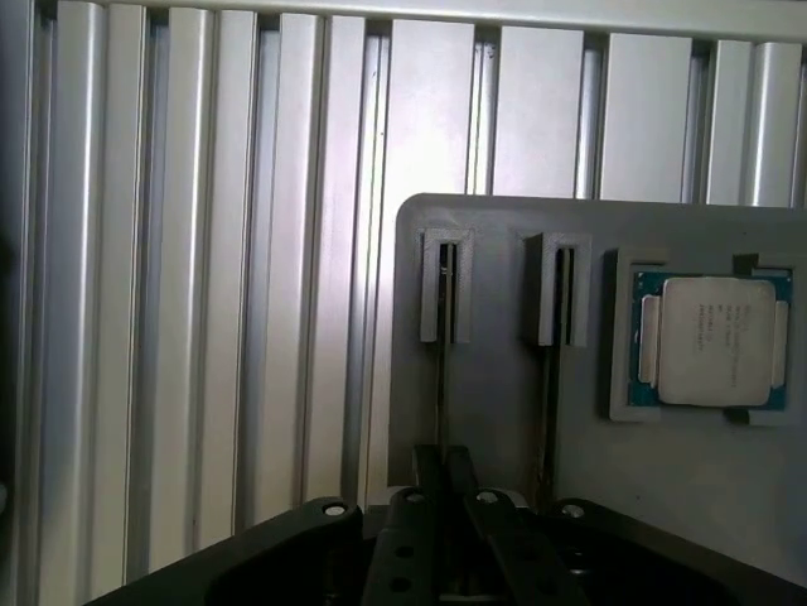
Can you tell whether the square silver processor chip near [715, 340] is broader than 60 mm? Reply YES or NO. NO
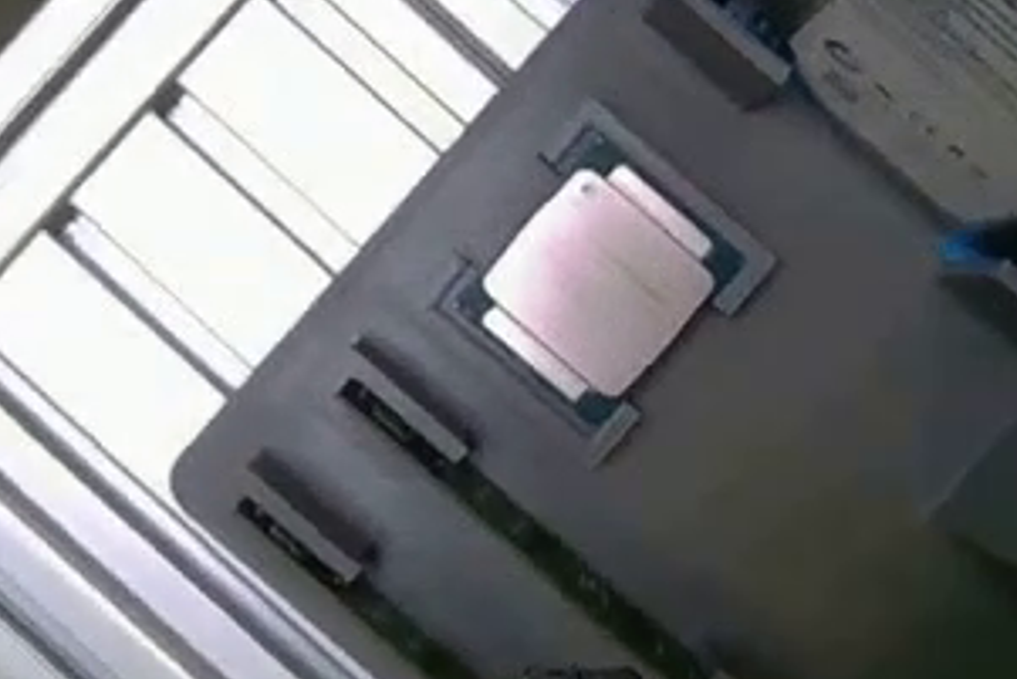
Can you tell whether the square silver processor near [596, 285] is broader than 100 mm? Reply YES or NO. NO
